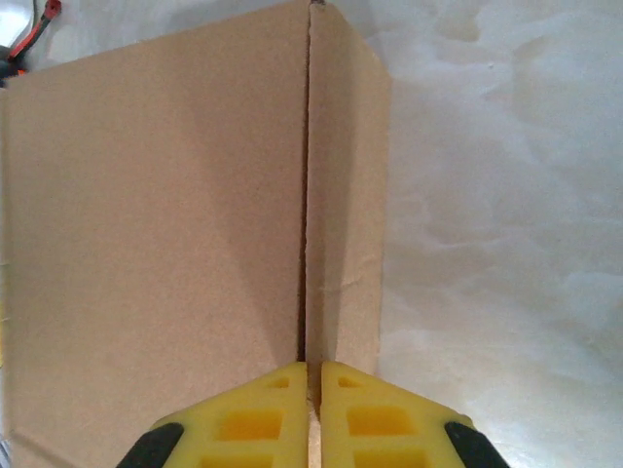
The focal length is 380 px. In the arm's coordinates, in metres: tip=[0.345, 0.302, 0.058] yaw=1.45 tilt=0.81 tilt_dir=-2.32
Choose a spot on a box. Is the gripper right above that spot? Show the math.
Box: pixel (196, 173)
Where the gripper would land: (403, 341)
Gap right in the image ≈ -0.034 m
Gap up in the image ≈ 0.053 m
Image right, in the arm's axes = (cos(yaw), sin(yaw)) = (cos(1.45), sin(1.45)) = (0.121, 0.993)
Image up, in the arm's axes = (-sin(yaw), cos(yaw)) = (-0.993, 0.121)
Move = gap right * image right + gap up * image up = -0.034 * (0.121, 0.993) + 0.053 * (-0.993, 0.121) = (-0.057, -0.027) m
Target = tip + move = (0.345, 0.302) + (-0.057, -0.027) = (0.288, 0.275) m
Length of the move = sqrt((-0.057)^2 + (-0.027)^2) = 0.063 m
Lined up (within 0.02 m)? 0.063 >= 0.02, so no
